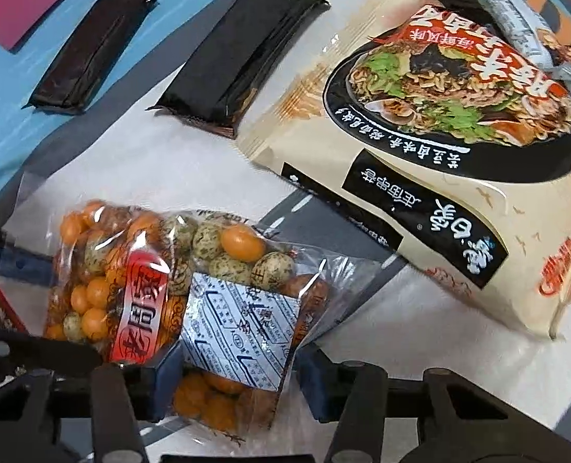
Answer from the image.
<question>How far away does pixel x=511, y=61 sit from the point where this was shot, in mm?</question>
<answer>151 millimetres.</answer>
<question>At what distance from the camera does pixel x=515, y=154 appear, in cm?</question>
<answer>13.8 centimetres.</answer>
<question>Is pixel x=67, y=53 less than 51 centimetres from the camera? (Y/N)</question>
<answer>Y.</answer>
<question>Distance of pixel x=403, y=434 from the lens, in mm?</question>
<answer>152 millimetres.</answer>
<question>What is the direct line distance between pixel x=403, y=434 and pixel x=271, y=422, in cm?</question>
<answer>6.1 centimetres.</answer>
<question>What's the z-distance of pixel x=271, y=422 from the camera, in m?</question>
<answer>0.145 metres.</answer>
